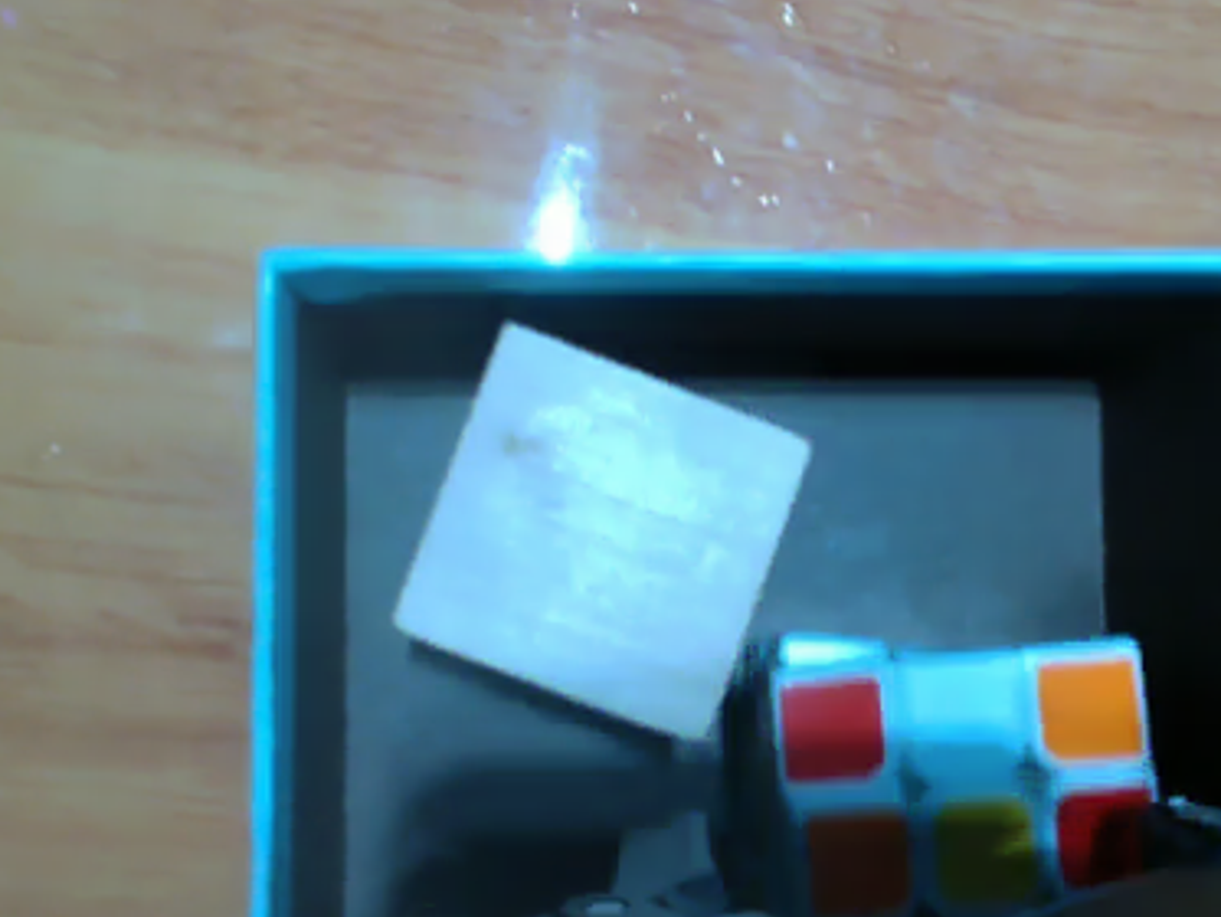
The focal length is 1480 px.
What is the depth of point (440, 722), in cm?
26.0
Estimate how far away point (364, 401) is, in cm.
25.9
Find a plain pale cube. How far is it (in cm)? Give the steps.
Position in the image: (620, 489)
Endpoints: (449, 476), (758, 594)
Apparent size = √((758 - 449)² + (594 - 476)²) = 331 px
Physical size ≈ 4.7 cm
Depth = focal length · physical size / apparent size = 1480 · 4.7 / 331 = 21.0 cm
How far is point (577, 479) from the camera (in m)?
0.210
